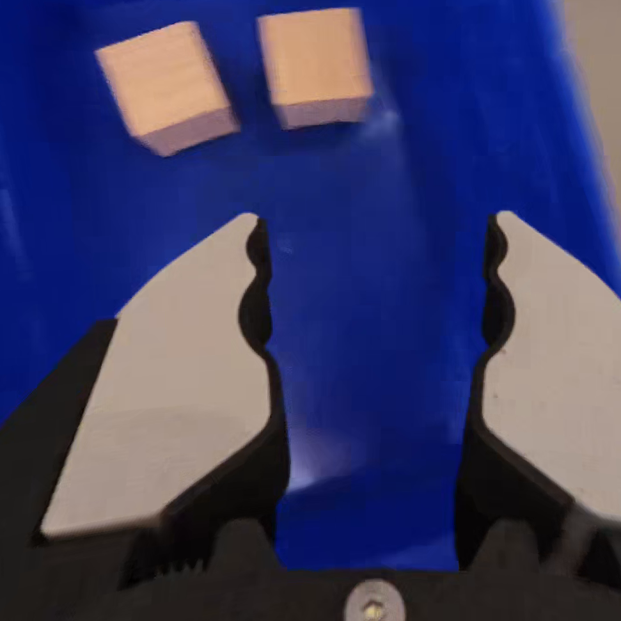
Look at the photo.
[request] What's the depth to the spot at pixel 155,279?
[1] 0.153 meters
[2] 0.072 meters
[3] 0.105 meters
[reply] [3]
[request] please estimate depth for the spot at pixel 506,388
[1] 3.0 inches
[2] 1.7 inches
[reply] [1]
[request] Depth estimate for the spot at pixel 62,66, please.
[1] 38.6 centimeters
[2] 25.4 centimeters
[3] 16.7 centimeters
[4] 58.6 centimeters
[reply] [2]
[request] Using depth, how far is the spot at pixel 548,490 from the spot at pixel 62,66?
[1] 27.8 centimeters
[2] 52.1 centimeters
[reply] [1]
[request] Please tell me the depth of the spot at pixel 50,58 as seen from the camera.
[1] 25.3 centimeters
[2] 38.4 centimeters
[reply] [1]
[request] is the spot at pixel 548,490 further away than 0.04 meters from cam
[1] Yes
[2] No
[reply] [1]
